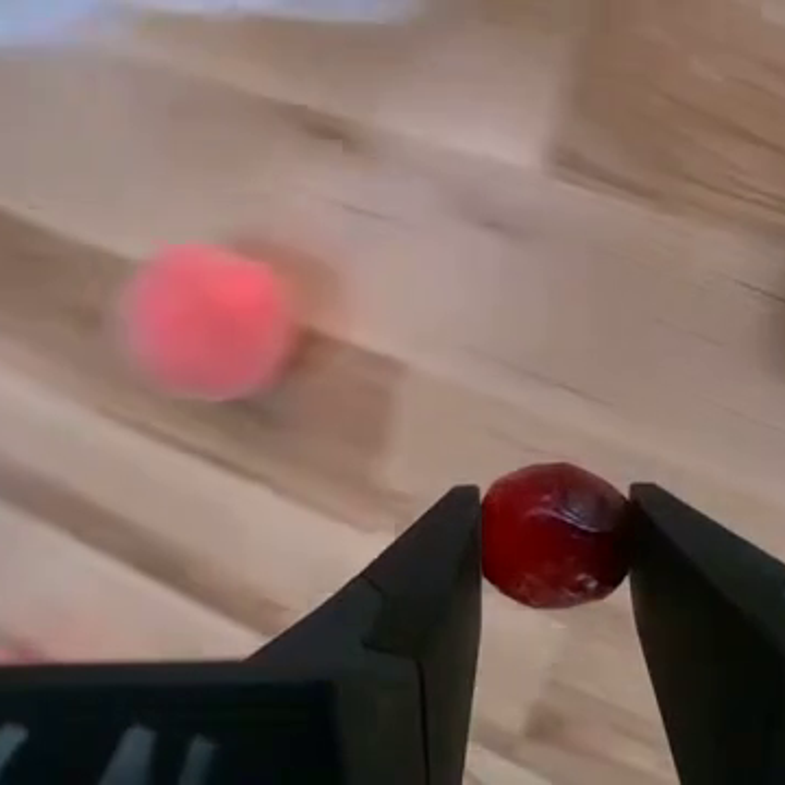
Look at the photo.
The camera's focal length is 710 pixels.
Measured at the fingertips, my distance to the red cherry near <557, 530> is 0.5 inches.
